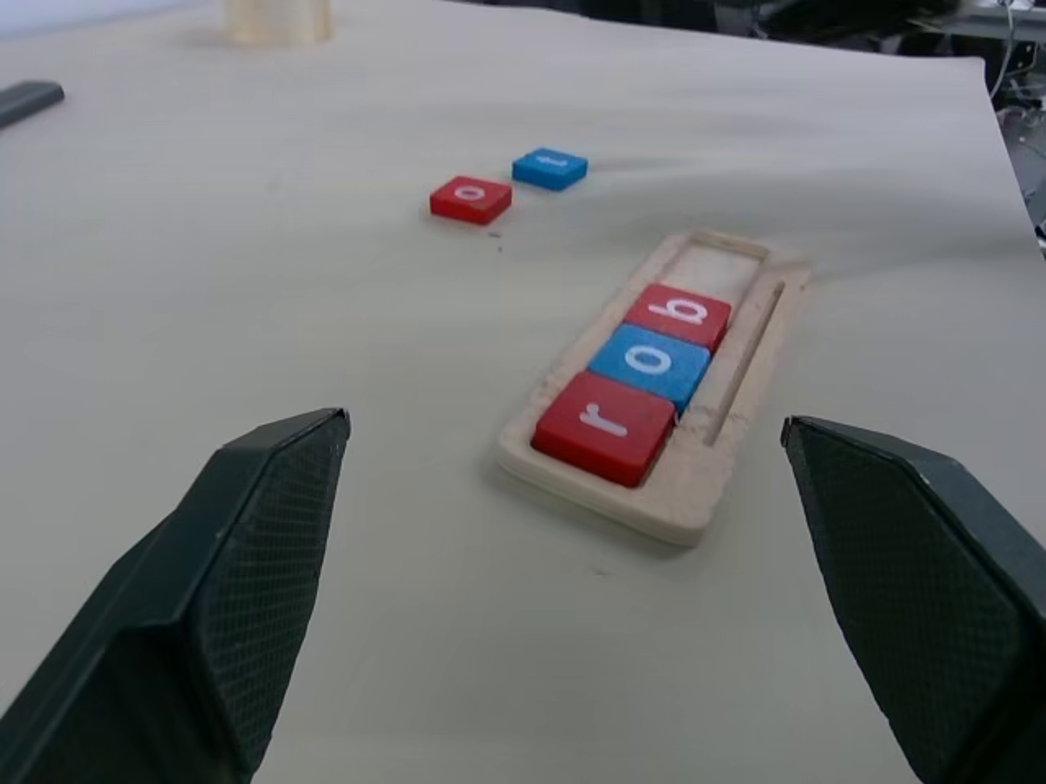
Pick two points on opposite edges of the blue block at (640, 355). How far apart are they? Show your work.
True size: about 3.3 cm
Endpoints: (608, 340), (698, 383)
Apparent size = sqrt((698 - 608)^2 + (383 - 340)^2) = 100 px
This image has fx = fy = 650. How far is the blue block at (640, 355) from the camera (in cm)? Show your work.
Distance from the camera = focal length * true size / apparent size = 650 * 3.3 / 100 = 21.4 cm
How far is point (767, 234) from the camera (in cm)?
30.9
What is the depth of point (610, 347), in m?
0.213
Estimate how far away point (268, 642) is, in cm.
7.1
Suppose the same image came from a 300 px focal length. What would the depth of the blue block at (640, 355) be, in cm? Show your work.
Distance from the camera = focal length * true size / apparent size = 300 * 3.3 / 100 = 9.9 cm
